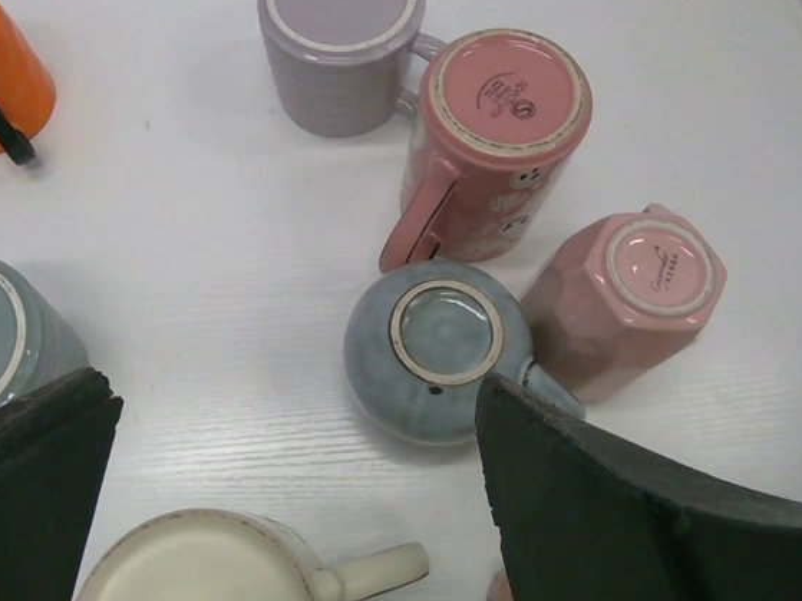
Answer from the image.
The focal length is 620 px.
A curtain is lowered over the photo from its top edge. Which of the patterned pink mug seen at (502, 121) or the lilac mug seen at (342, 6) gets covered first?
the lilac mug

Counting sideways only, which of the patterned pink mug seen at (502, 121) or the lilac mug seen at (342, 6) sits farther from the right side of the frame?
the lilac mug

